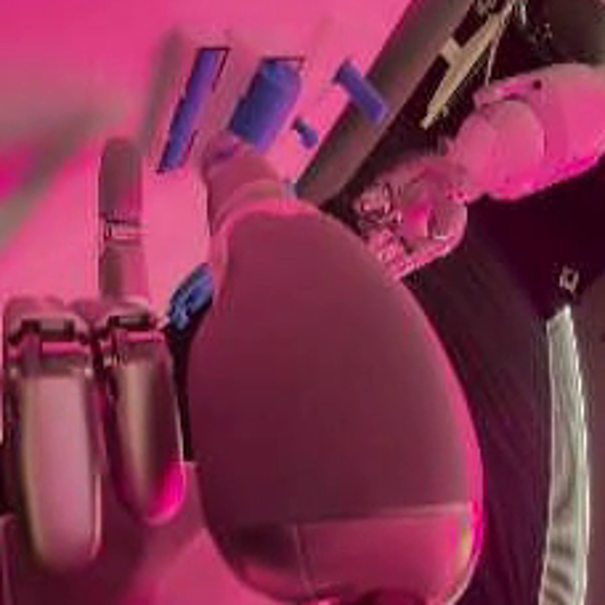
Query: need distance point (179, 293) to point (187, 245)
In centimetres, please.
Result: 8
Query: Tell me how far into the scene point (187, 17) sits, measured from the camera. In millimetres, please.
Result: 111
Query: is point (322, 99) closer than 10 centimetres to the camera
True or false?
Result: False
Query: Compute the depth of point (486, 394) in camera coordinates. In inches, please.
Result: 67
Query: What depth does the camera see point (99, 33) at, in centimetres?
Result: 8
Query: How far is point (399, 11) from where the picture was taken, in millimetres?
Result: 296
